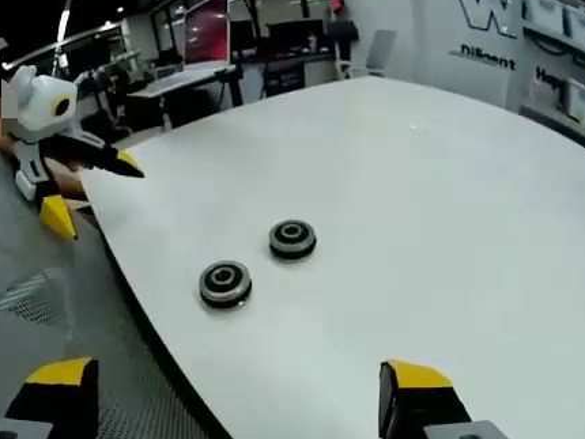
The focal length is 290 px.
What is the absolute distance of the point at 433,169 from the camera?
40.2cm

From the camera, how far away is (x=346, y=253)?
10.49 inches

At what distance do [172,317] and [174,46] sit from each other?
18.607ft

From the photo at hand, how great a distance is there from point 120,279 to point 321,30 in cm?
286.4

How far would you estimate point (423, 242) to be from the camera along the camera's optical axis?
0.897 feet

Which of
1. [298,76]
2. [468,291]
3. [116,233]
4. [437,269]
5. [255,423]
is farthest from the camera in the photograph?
[298,76]

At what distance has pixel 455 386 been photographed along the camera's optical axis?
153 millimetres

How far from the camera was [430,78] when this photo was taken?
1950 mm

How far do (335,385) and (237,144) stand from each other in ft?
1.446

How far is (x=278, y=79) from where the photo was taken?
2.128 metres

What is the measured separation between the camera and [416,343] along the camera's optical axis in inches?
7.31

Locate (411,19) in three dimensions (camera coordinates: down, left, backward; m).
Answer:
(-1.587, -1.050, -1.787)

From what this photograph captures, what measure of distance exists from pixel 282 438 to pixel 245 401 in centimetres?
3.5

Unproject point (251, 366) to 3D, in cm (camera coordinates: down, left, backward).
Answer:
(10.1, 2.5, -17.8)

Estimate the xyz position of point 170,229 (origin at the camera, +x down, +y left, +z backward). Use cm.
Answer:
(1.1, 13.8, -30.9)

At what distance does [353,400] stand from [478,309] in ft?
0.438

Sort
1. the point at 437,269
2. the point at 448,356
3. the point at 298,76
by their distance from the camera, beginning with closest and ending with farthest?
the point at 448,356, the point at 437,269, the point at 298,76

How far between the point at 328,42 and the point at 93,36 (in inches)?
173.93

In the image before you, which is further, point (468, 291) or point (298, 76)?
point (298, 76)

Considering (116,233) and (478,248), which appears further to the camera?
(116,233)

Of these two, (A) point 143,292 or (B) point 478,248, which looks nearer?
(A) point 143,292

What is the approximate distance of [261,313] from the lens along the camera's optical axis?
215 mm

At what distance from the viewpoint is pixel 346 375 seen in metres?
0.171
